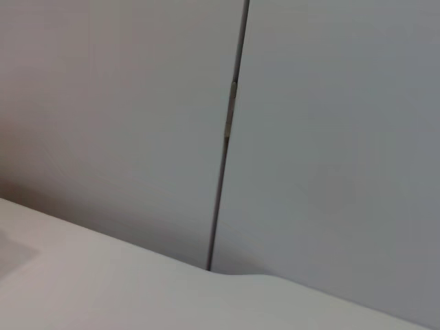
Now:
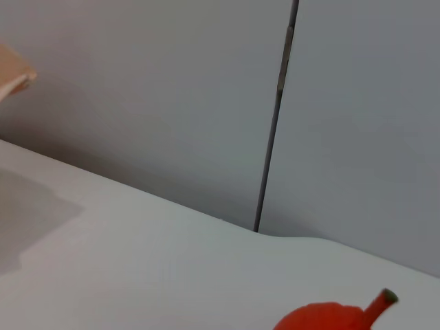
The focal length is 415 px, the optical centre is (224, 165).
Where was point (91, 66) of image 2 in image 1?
[49, 113]
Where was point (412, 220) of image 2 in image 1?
[347, 254]
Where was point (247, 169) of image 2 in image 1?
[199, 209]
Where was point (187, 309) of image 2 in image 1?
out of view
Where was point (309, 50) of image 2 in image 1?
[250, 103]
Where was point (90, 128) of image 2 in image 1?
[47, 172]
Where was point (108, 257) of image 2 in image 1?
[61, 300]
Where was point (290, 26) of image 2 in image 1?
[233, 82]
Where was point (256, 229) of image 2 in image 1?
[208, 267]
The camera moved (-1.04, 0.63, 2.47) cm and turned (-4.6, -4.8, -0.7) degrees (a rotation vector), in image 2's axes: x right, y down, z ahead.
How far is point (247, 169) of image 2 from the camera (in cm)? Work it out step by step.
Same point in image 1: (199, 209)
Lens distortion: small
Without the rotation = (199, 209) rotated by (4.6, 4.8, 0.7) degrees = (234, 175)
Parallax in x = 234 - 247 = -13 px
Pixels from centre = 234 - 224 = 10 px
Depth = (focal length × move right - pixels from centre × move ahead) / parallax = (415 × (-1.04) - 10 × 2.47) / (-13) = (-431.6 - 24.7) / (-13) = -456.3 / (-13) = 35.1 cm
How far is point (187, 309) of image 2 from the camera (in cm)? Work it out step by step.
Same point in image 1: out of view, so can't triangulate
Depth ≈ 25.7 cm
